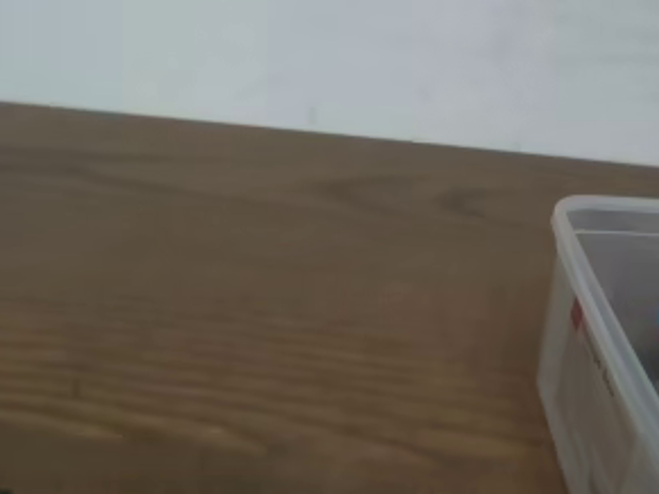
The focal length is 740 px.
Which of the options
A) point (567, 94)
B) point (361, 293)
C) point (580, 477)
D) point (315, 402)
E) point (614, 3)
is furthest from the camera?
point (567, 94)

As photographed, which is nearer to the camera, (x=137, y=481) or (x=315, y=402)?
(x=137, y=481)

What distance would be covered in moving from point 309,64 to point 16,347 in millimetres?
314

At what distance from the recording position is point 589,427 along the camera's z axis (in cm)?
26.3

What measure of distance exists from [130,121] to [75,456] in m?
0.355

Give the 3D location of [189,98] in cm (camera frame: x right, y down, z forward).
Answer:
(-11.0, -11.9, 61.2)

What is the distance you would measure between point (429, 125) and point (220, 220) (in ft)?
0.677

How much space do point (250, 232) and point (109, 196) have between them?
0.103m

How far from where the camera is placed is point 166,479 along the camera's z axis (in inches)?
12.11

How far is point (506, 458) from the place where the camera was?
12.62 inches

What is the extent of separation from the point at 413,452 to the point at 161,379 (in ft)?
0.407

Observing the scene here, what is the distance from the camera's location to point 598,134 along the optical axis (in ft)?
1.925

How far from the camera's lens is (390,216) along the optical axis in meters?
0.503

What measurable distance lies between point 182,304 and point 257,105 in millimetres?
248

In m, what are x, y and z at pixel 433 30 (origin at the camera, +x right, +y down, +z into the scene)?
(0.080, -0.164, 0.557)

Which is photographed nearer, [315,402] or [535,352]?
[315,402]

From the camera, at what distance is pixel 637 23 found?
21.09 inches

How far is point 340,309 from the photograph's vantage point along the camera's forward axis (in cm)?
41.1

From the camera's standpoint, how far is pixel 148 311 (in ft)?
1.322

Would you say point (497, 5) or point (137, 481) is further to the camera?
point (497, 5)

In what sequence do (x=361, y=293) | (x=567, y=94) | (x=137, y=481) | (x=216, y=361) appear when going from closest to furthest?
1. (x=137, y=481)
2. (x=216, y=361)
3. (x=361, y=293)
4. (x=567, y=94)

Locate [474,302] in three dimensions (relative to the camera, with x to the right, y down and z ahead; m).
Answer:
(0.085, 0.032, 0.421)

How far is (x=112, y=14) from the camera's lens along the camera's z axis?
583 mm
